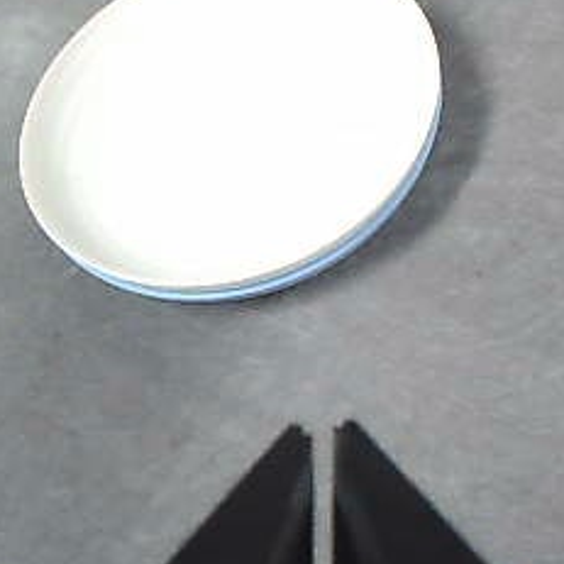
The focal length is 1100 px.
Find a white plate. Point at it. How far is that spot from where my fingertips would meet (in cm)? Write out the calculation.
Where the fingertips would meet: at (326, 460), depth ~ 12.3 cm
White plate: at (225, 133), depth ~ 52.6 cm
Ahead = object depth - fingertip depth = 52.6 - 12.3 = 40.3 cm
Right of the fingertips ~ -4.5 cm
Down from the fingertips ~ -6.0 cm
Straight-line distance = sqrt(ahead**2 + right**2 + down**2) = sqrt(40.3**2 + (-4.5)**2 + (-6.0)**2) = 41.0 cm
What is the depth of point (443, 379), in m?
0.440
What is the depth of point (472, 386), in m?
0.435
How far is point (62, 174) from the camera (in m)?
0.521
